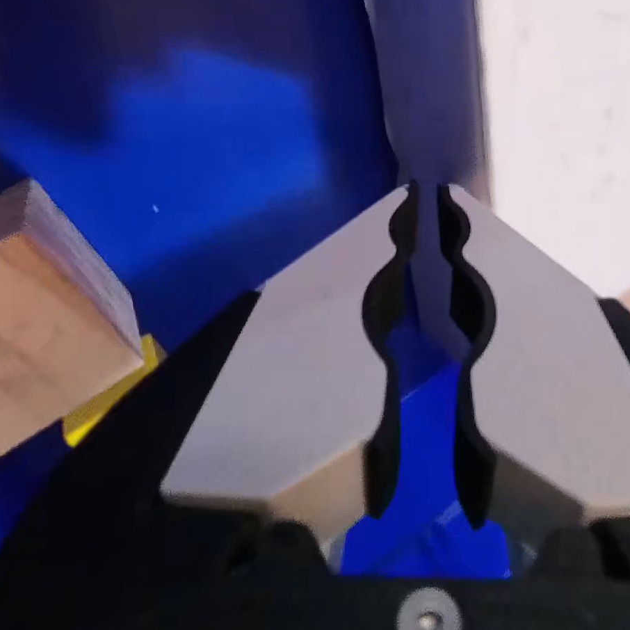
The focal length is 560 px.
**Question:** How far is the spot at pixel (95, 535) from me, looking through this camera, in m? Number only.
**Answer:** 0.070

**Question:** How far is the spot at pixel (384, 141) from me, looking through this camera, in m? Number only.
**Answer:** 0.175

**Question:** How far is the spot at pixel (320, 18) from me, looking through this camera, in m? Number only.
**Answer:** 0.151

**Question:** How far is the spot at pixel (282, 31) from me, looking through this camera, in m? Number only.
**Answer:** 0.149

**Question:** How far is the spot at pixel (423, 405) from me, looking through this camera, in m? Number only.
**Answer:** 0.227

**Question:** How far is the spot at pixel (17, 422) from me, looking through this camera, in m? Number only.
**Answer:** 0.135

